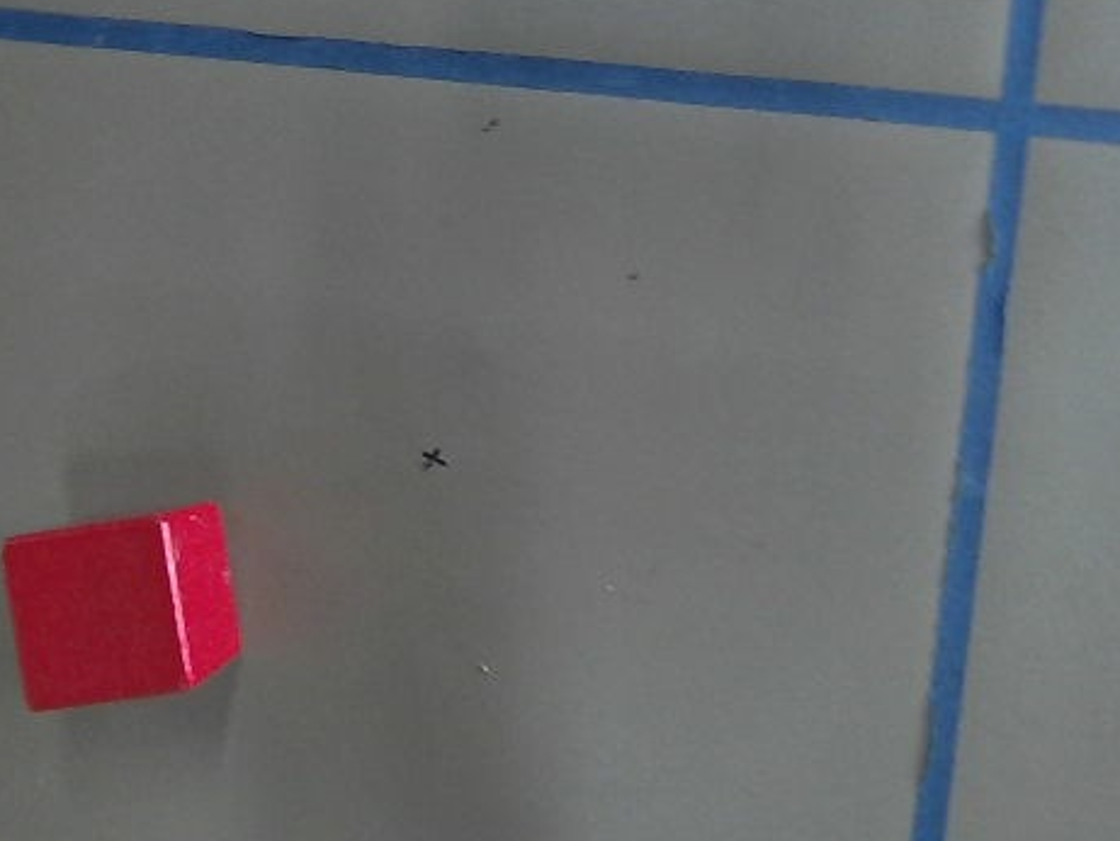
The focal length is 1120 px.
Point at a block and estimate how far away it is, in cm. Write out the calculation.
Pixel: (122, 604)
Endpoints: (16, 627), (231, 590)
Size in the image = √((231 - 16)² + (627 - 590)²) = 218 px
Physical size ≈ 6.4 cm
Depth = focal length × physical size / size in the image = 1120 × 6.4 / 218 = 32.9 cm
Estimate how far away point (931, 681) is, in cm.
34.8
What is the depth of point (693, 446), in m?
0.352
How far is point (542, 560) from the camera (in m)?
0.356
